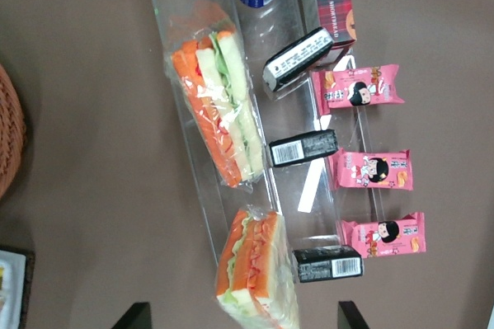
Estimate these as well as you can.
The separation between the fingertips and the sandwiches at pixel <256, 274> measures 94 mm.
